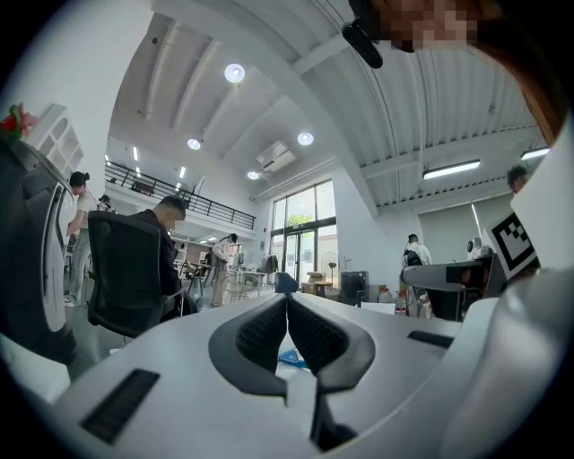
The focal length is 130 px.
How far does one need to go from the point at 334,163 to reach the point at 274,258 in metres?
4.811

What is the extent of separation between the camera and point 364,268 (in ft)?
11.893

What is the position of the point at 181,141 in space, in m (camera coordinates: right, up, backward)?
(-4.550, 3.774, -4.437)

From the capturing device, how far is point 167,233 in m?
0.610

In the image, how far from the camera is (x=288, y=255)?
600.5cm

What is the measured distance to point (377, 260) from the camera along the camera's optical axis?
3463mm

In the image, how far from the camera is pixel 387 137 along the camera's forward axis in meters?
1.601

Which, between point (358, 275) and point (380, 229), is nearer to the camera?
point (358, 275)

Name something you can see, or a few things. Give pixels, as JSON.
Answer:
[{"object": "blue scrap", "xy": [293, 357]}]

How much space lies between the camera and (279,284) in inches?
69.07

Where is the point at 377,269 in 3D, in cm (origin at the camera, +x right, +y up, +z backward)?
(260.6, -120.0, -339.3)

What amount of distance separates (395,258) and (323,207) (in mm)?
3203

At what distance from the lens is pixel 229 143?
5281 mm

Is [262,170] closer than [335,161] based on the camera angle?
No

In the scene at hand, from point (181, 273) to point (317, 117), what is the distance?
660.5 centimetres

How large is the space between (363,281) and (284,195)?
5422mm

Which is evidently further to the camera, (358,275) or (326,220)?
(326,220)

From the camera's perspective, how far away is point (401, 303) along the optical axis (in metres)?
2.342
